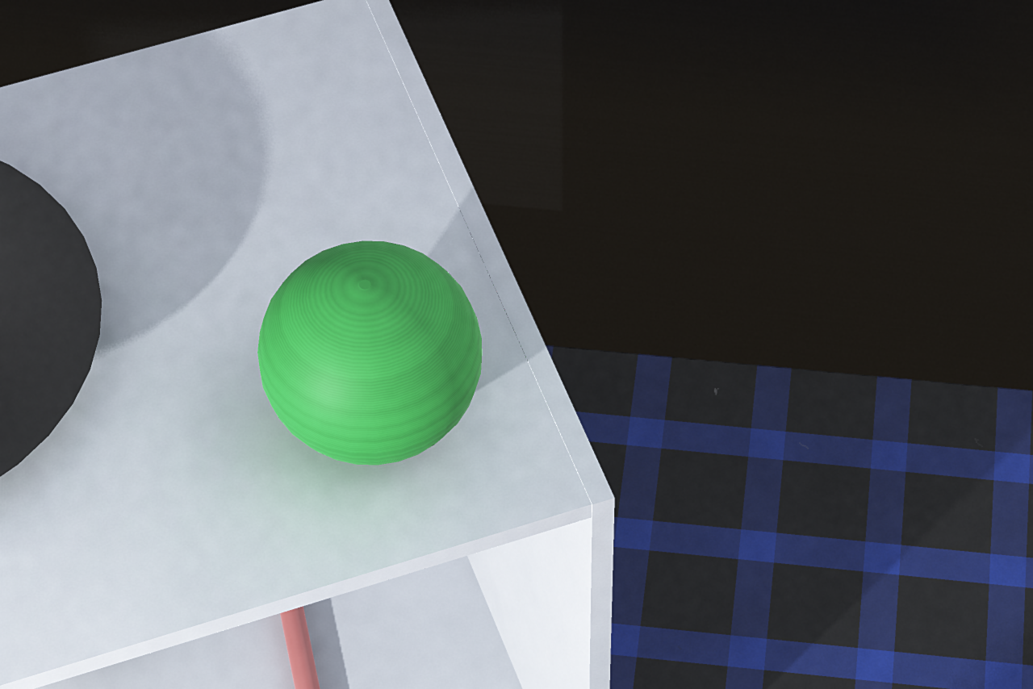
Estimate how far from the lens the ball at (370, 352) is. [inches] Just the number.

36.7

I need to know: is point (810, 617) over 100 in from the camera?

no

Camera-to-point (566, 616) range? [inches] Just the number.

41.8

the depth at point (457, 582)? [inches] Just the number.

47.7

